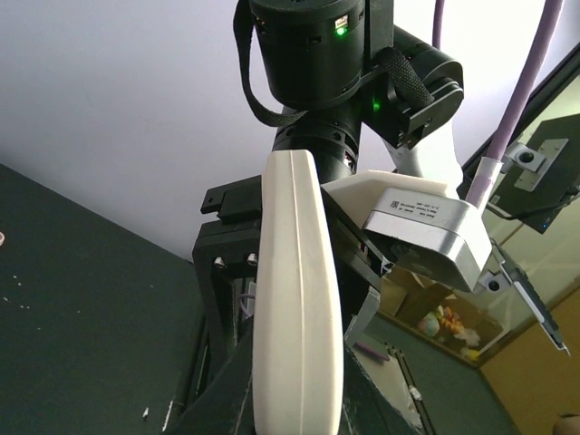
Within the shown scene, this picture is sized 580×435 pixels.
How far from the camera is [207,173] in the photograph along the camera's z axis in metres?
0.732

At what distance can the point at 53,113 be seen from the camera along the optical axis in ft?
2.175

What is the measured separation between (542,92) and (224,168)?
0.632 metres

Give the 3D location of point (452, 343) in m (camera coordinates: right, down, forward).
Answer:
(1.562, 1.198, 3.417)

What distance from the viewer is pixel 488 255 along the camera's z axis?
15.0 centimetres

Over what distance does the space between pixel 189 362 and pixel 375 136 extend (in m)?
0.539

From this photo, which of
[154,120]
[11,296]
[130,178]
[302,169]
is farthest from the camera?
[130,178]

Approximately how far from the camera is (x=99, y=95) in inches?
25.75

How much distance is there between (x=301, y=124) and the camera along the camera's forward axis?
0.214 m

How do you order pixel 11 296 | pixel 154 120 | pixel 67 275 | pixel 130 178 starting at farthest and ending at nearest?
1. pixel 130 178
2. pixel 154 120
3. pixel 67 275
4. pixel 11 296

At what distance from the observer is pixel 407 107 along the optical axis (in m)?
0.226

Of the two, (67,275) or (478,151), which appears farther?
(478,151)

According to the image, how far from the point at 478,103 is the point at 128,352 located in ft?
2.471

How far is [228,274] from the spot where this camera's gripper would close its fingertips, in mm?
90

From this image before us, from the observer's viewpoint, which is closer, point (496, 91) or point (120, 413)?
point (120, 413)

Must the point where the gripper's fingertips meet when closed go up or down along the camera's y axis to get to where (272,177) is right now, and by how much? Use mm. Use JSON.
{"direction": "up", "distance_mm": 44}

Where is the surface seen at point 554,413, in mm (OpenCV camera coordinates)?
(2022, 1489, 2709)

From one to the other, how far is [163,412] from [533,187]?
2.438 feet

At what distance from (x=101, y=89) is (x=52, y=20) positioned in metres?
0.124

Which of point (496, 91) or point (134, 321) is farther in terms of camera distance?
point (496, 91)

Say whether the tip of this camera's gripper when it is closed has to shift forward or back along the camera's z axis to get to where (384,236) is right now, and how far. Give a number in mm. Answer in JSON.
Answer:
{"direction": "forward", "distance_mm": 52}

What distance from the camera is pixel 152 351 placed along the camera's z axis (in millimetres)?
530

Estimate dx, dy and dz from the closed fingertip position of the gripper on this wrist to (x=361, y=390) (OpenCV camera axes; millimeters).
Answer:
(12, -2, -32)

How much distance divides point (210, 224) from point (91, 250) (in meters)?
0.522

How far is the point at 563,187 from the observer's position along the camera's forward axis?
58.4 cm

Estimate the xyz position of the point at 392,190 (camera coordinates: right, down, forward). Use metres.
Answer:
(0.044, -0.013, 0.153)

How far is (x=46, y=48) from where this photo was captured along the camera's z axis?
61.5 cm
